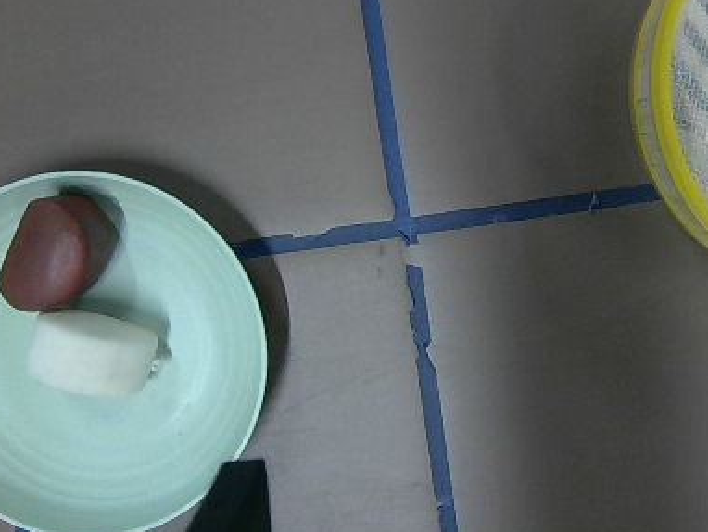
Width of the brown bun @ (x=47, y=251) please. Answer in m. 0.047 m
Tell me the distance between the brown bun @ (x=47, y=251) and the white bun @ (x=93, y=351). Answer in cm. 5.9 cm
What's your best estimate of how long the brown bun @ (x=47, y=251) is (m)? 0.066 m
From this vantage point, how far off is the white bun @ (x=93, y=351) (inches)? 18.2 in
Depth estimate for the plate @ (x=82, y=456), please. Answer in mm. 496 mm
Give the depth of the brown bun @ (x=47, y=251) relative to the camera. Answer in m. 0.458 m
